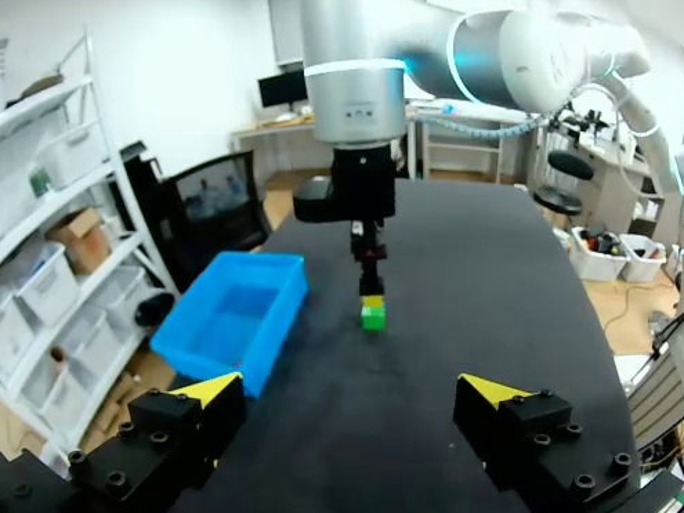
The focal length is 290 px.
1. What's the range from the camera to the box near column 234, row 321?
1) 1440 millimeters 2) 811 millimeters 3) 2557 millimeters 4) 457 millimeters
4)
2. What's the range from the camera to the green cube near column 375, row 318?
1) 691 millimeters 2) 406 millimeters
2)
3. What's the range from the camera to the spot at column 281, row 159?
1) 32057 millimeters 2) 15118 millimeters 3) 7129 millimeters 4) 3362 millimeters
4)
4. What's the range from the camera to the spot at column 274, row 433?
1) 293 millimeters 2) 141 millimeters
1)
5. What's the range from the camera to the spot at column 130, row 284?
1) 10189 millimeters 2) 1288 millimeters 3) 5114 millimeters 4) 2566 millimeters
2)
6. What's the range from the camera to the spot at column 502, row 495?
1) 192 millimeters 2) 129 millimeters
1)
